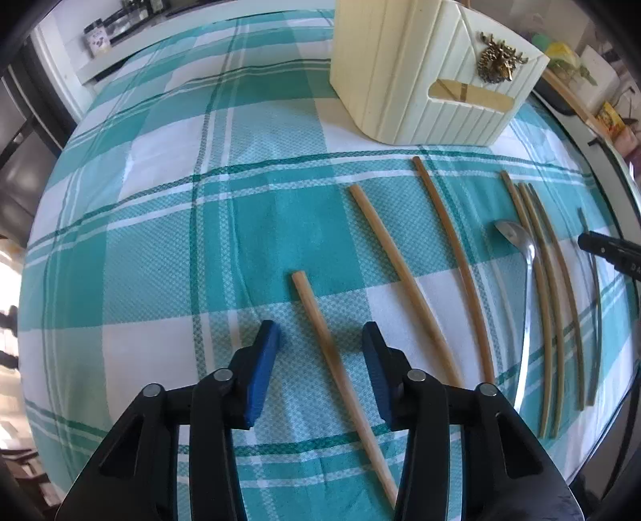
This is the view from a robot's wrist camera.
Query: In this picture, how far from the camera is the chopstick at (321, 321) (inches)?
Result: The chopstick at (321, 321) sits about 4.9 inches away.
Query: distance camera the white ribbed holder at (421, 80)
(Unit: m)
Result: I'd say 0.112 meters.
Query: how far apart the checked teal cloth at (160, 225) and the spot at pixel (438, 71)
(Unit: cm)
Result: 20.5 centimeters
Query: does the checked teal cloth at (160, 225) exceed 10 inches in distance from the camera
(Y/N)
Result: N
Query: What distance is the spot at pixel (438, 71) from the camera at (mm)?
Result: It's 104 millimeters away.
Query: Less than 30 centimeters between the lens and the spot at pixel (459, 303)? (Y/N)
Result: Y
